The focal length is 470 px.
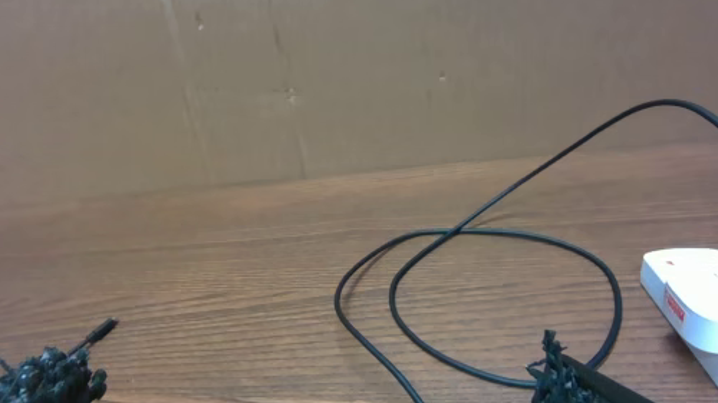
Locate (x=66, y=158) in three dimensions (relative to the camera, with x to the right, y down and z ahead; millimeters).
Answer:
(-455, -67, 683)

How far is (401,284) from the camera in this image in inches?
16.21

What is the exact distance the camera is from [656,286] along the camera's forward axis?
13.60 inches

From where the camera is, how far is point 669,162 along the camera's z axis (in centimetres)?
54.0

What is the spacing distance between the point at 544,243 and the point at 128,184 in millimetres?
585

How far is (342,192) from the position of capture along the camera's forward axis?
1.941 feet

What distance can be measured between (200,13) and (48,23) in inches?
8.79

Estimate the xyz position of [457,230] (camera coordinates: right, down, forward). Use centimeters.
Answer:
(9.6, 2.9, 47.2)

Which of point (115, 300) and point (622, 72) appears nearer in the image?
point (115, 300)

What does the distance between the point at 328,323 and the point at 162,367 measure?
13.7 cm

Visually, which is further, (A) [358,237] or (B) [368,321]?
(A) [358,237]

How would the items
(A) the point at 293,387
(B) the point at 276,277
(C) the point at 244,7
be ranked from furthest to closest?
(C) the point at 244,7 > (B) the point at 276,277 > (A) the point at 293,387

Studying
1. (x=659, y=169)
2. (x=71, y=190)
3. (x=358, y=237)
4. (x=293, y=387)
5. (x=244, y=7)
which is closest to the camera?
(x=293, y=387)

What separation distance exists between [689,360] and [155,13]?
0.635 m

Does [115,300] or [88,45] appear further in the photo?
[88,45]

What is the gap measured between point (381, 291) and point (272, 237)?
166 millimetres

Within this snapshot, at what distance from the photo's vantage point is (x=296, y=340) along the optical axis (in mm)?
366

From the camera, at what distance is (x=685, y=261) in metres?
0.352

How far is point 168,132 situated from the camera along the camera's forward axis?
2.118 ft

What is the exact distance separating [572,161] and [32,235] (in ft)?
2.365

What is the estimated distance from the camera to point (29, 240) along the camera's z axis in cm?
60.8

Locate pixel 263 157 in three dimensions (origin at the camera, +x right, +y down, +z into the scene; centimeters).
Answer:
(-13.5, -6.2, 64.7)

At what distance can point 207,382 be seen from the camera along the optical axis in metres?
0.337
